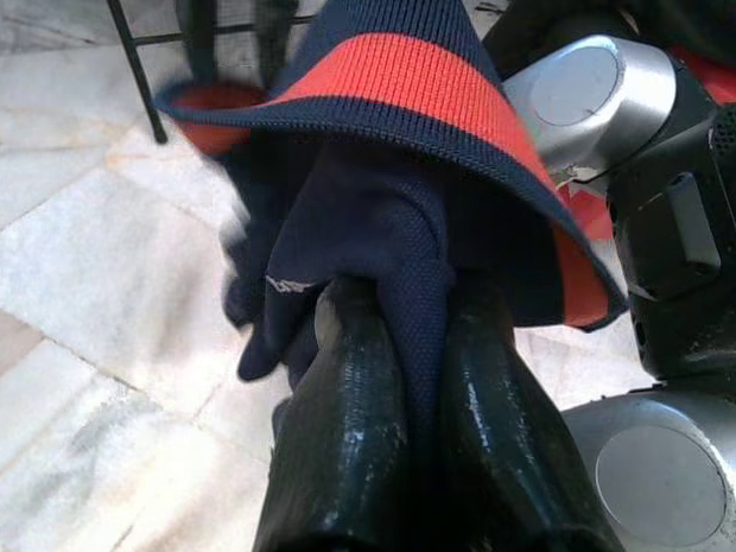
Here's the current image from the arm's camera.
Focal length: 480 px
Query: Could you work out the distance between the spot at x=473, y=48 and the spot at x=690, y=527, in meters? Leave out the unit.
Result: 0.240
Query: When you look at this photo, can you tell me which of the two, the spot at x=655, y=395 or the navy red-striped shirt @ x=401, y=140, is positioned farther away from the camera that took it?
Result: spot at x=655, y=395
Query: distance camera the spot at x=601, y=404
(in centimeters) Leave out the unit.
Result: 25.9
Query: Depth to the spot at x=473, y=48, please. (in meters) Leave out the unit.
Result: 0.090
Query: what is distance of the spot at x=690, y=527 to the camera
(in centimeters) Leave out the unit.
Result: 21.7
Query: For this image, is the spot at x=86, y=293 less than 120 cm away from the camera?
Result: yes
